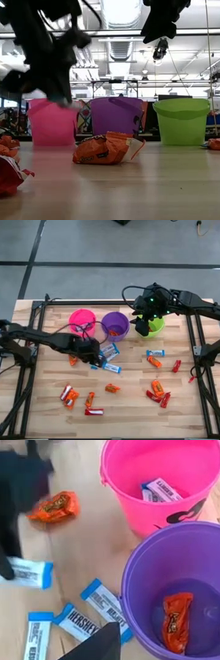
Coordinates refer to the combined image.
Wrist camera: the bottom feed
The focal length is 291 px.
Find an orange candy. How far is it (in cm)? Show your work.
Location: (177, 621)
Opposite edges: (164, 621), (188, 623)
Size in the image = √((188 − 164)² + (623 − 621)²) = 24 px
Real size ≈ 3.0 cm
Distance = focal length × real size ÷ size in the image = 291 × 3.0 ÷ 24 = 36.4 cm
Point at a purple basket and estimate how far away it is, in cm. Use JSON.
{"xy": [197, 590], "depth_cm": 39.3}
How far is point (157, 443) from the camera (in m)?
0.403
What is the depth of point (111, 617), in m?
0.383
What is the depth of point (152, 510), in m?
0.330
